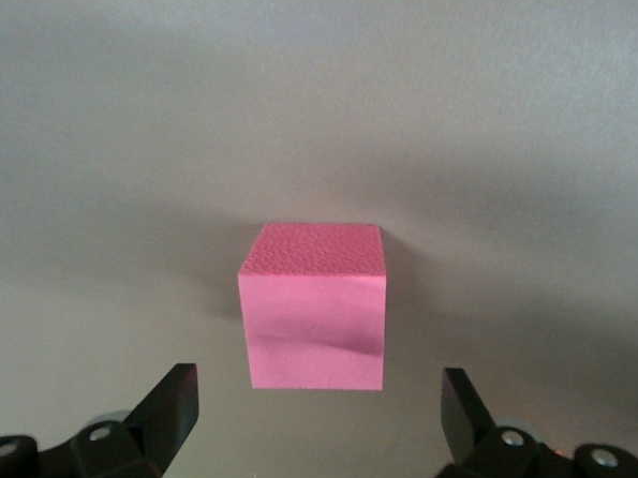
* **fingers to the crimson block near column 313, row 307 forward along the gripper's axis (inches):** 0.4
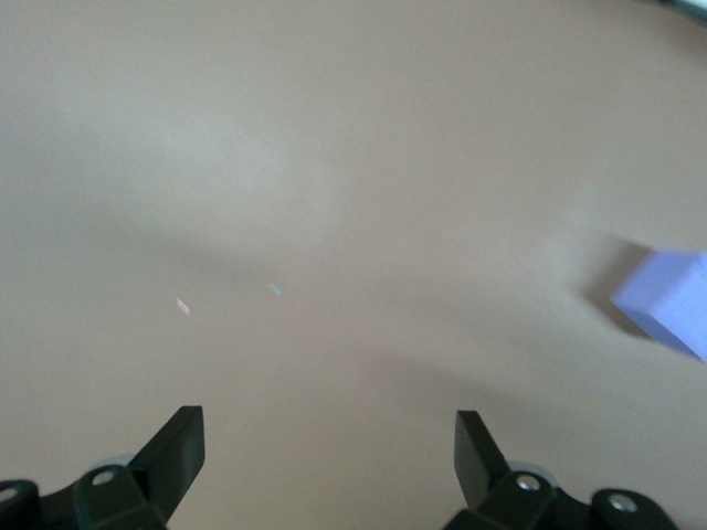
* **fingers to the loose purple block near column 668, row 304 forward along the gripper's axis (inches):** 6.3
